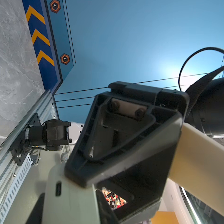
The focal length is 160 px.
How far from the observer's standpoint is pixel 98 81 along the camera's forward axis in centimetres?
74.5

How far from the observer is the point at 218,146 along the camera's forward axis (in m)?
0.151

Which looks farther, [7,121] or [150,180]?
[7,121]

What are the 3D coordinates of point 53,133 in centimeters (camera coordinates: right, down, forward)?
(-17.6, 6.0, 43.8)

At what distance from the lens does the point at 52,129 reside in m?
0.439

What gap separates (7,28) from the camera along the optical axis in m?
0.404

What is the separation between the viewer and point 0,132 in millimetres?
345

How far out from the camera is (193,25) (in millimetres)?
686

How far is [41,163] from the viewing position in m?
0.576

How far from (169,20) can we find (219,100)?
58.0 cm

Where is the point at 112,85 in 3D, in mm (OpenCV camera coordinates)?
(-1, -24, 154)

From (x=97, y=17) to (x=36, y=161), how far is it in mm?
575

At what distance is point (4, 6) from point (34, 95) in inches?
11.13

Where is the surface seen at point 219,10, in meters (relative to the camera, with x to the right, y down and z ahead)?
(0.364, -0.338, 0.675)

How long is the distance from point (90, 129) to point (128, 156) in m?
0.031

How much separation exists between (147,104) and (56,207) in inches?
3.52

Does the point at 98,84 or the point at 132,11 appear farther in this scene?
the point at 98,84

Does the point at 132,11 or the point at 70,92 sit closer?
the point at 132,11

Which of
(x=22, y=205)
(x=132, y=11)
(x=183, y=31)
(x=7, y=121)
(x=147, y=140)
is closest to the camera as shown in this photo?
(x=147, y=140)

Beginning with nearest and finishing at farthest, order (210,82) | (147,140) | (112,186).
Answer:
1. (147,140)
2. (112,186)
3. (210,82)

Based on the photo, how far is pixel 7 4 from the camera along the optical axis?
1.357ft

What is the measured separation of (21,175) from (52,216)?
0.462m

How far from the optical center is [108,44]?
0.681 m
